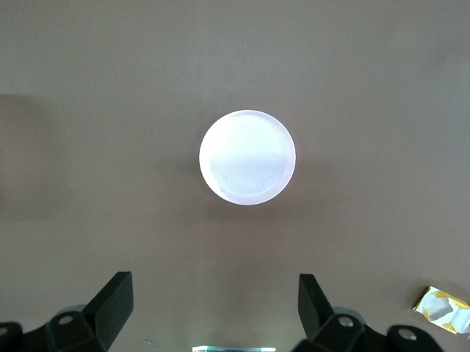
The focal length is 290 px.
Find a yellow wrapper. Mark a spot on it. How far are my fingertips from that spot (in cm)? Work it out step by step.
Where the fingertips would meet: pixel (218, 280), depth ≈ 16.4 cm
Yellow wrapper: pixel (441, 308), depth ≈ 60.9 cm
Forward = object depth - fingertip depth = 60.9 - 16.4 = 44.5 cm
Right of the fingertips ≈ 45.4 cm
Down from the fingertips ≈ 22.4 cm
Straight-line distance = √(forward² + right² + down²) = √(44.5² + 45.4² + 22.4²) = 67.4 cm
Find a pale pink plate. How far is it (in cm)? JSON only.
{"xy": [247, 158], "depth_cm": 56.3}
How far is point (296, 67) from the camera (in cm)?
52.5
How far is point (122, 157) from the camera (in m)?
0.568
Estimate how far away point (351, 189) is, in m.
0.575
